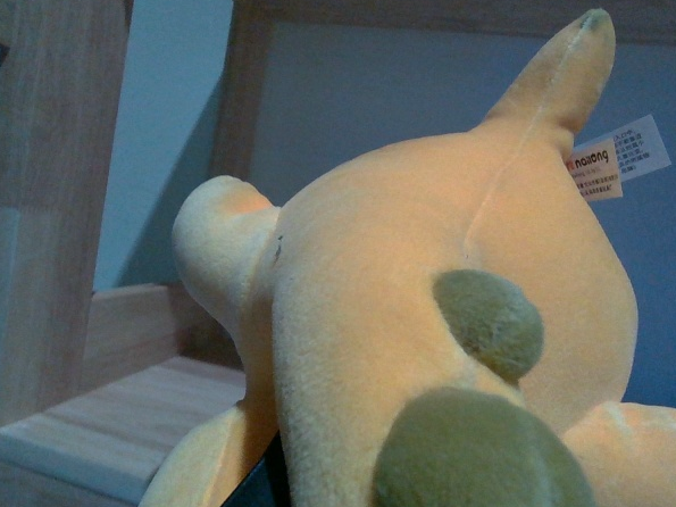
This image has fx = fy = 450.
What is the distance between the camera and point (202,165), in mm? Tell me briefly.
Point (202,165) sits 496 millimetres from the camera.
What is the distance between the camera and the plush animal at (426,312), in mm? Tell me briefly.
The plush animal at (426,312) sits 70 millimetres from the camera.
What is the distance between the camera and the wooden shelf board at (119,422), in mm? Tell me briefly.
The wooden shelf board at (119,422) sits 292 millimetres from the camera.
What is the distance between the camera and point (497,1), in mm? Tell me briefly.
Point (497,1) sits 427 millimetres from the camera.
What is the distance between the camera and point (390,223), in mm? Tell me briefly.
Point (390,223) sits 87 millimetres from the camera.
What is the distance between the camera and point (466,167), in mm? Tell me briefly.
Point (466,167) sits 127 millimetres from the camera.
